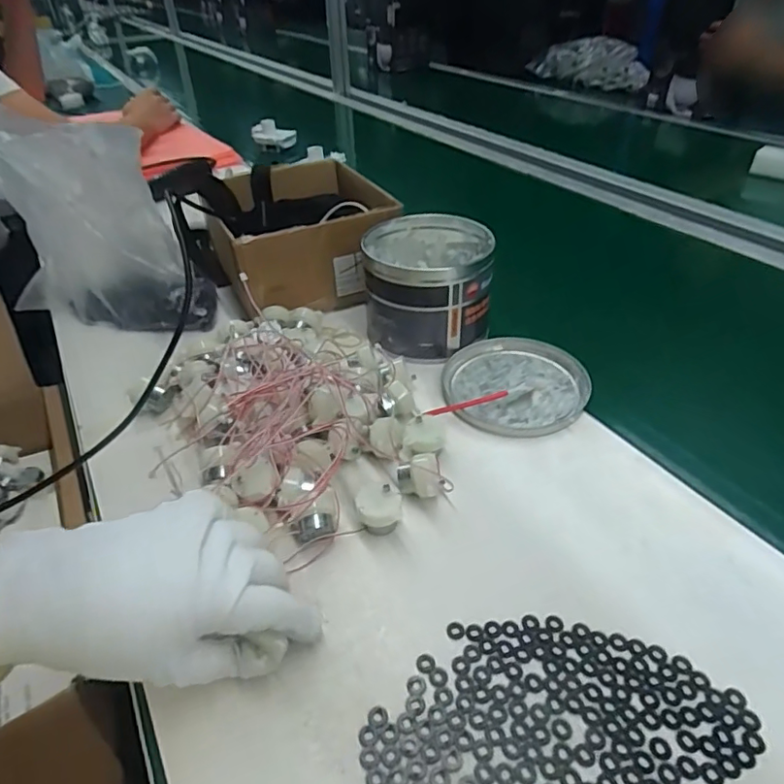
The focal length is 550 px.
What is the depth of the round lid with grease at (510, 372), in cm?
50.9
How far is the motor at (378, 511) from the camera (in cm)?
38.7
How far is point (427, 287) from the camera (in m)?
0.51
